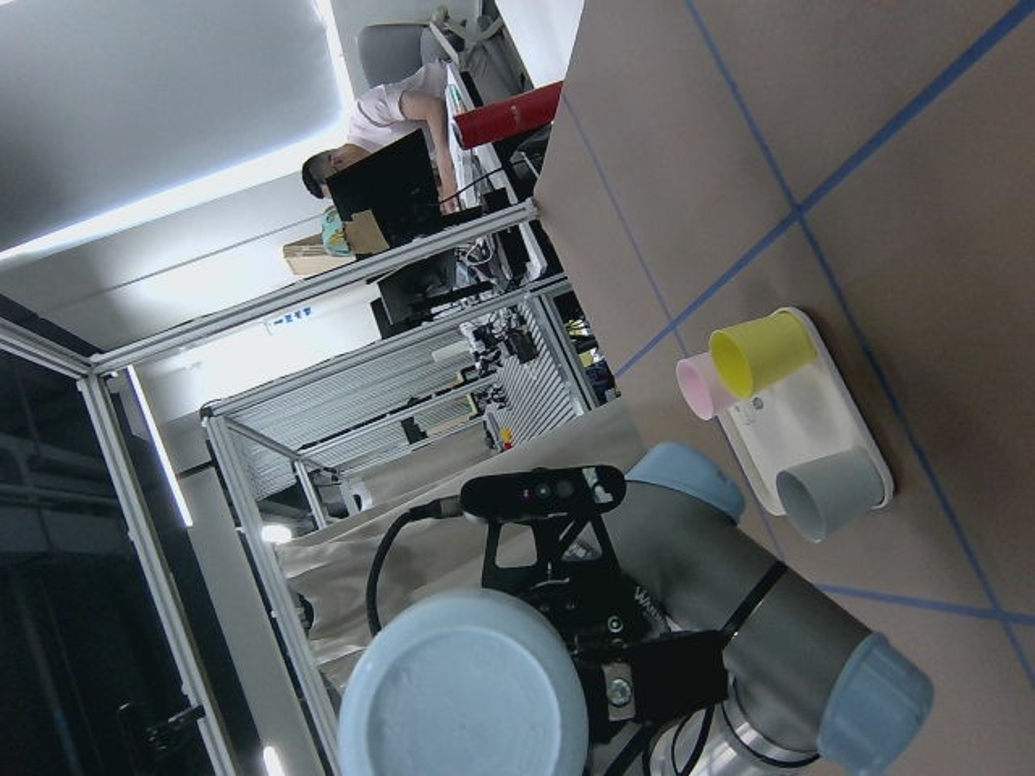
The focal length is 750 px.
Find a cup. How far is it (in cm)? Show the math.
Location: (760, 351)
Edge pixels: (718, 371), (804, 327)
Size in pixels = √((804 − 718)² + (371 − 327)²) = 97 px
Physical size ≈ 9.7 cm
Distance from the camera = focal length × physical size ÷ size in pixels = 750 × 9.7 ÷ 97 = 75.0 cm
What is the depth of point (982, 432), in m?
0.581
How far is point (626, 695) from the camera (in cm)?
33.9
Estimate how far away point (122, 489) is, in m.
1.343
